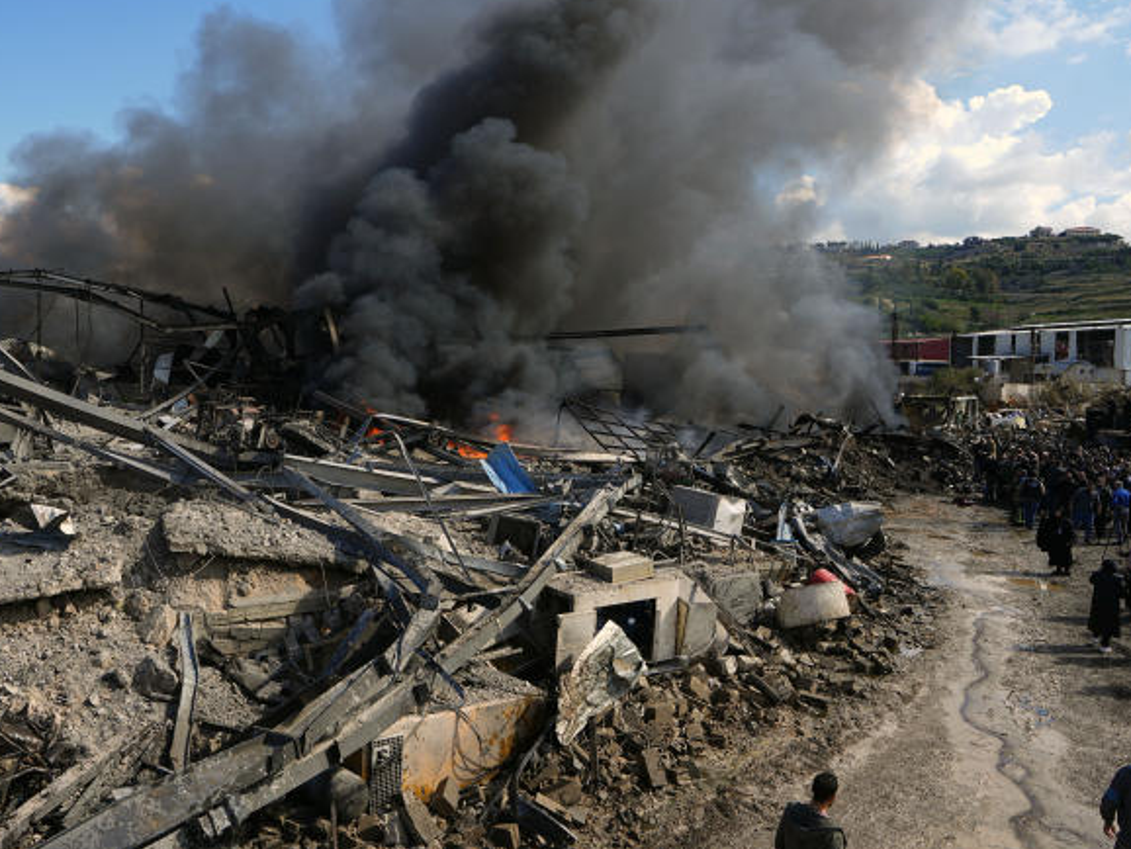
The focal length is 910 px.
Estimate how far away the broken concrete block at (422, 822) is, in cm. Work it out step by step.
Edges: (401, 793), (434, 845)
Physical size ≈ 38.2 cm
Size in the image = √((434 - 401)² + (845 - 793)²) = 62 px
Depth = focal length × physical size / size in the image = 910 × 38.2 / 62 = 560.7 cm
